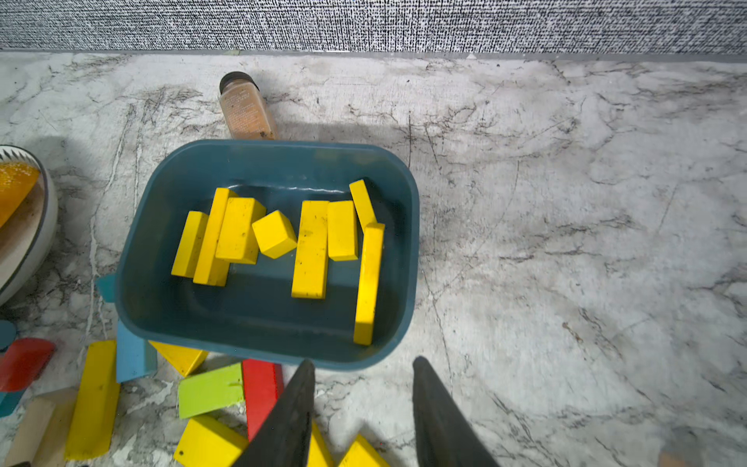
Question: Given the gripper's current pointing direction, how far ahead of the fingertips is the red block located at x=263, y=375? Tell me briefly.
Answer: About 88 mm.

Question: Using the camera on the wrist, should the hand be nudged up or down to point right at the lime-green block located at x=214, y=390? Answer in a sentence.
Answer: Shift down, then it points at the lime-green block located at x=214, y=390.

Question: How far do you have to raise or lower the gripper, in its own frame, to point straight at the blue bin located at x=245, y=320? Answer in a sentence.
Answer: The up/down move of the end effector in its own frame that lines it up with the blue bin located at x=245, y=320 is 103 mm down.

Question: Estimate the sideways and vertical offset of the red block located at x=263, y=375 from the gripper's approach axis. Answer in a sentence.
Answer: The sideways and vertical offset from the gripper's axis to the red block located at x=263, y=375 is 90 mm to the left and 124 mm down.

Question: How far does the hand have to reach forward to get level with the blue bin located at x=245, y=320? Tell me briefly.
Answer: Roughly 128 mm.

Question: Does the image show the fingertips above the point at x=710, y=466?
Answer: Yes.

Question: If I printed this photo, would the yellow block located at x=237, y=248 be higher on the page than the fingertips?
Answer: Yes.

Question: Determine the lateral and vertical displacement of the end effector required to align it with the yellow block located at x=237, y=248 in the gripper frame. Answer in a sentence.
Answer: The alignment correction needed for the yellow block located at x=237, y=248 in the gripper's own frame is 122 mm to the left and 41 mm down.

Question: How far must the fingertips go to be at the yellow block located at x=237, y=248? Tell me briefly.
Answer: Looks like 197 mm.

